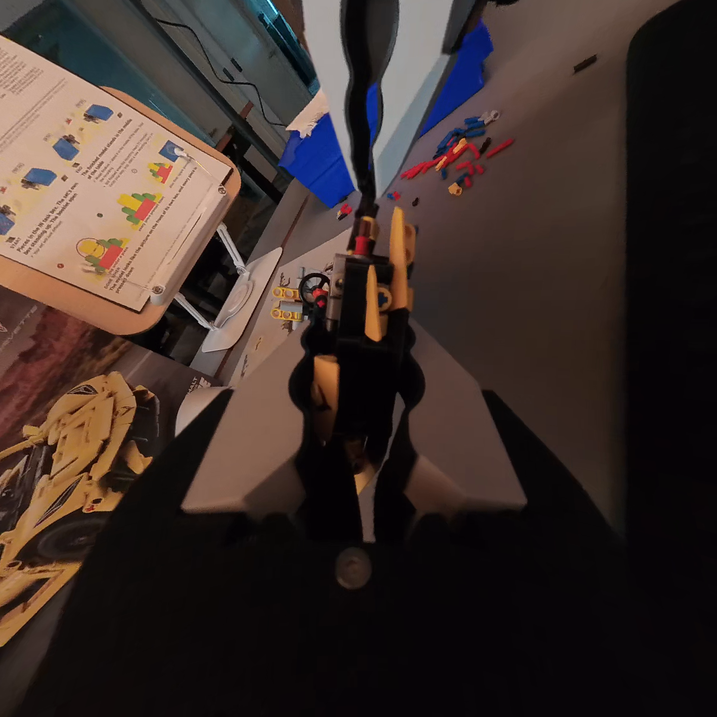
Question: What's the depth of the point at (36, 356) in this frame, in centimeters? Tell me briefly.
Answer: The depth of the point at (36, 356) is 32.1 centimeters.

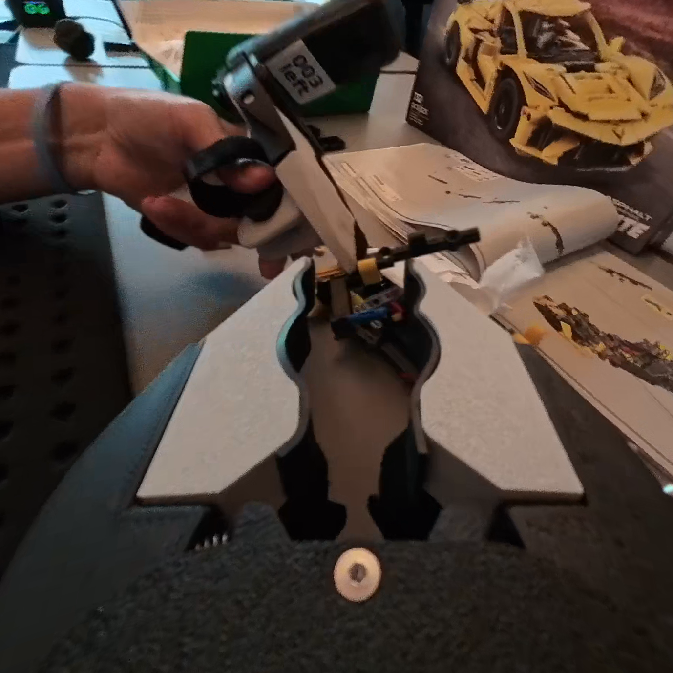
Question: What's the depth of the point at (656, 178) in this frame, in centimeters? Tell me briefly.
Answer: The depth of the point at (656, 178) is 34.1 centimeters.

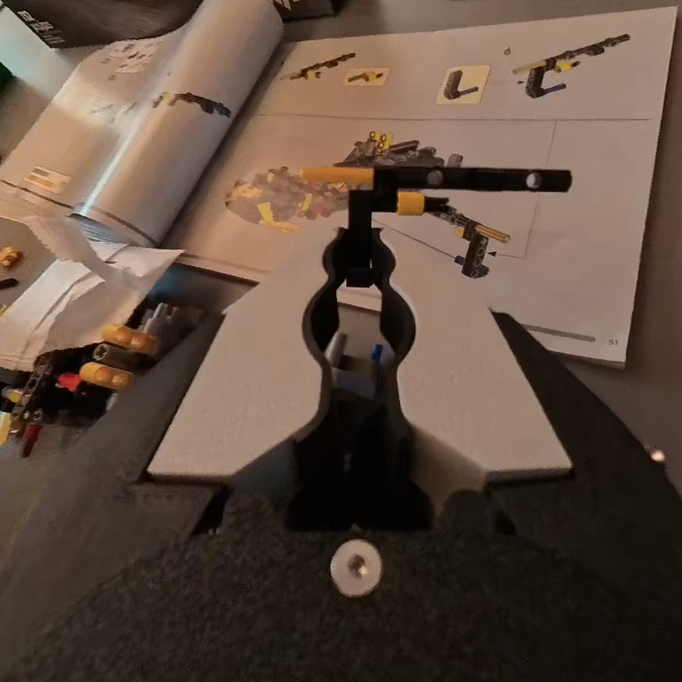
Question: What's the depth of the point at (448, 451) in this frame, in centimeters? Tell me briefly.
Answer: The depth of the point at (448, 451) is 6.9 centimeters.

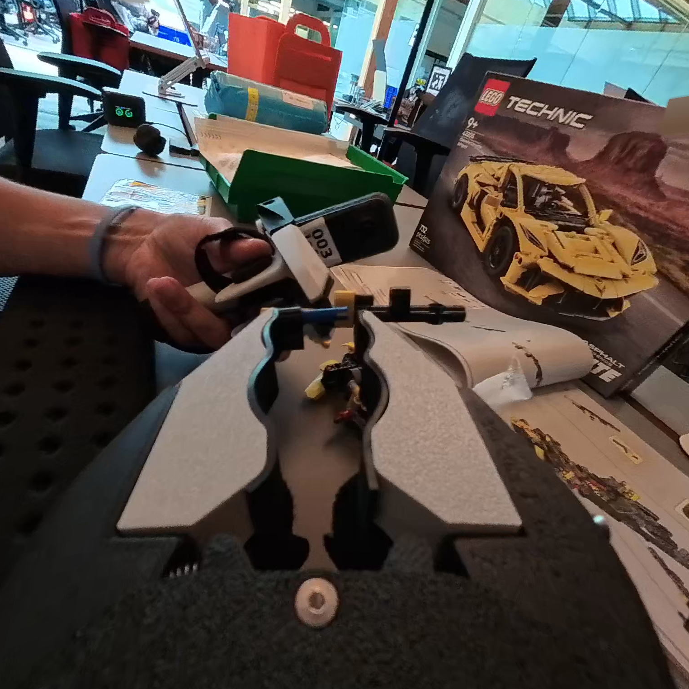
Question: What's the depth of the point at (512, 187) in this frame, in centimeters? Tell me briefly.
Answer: The depth of the point at (512, 187) is 50.3 centimeters.

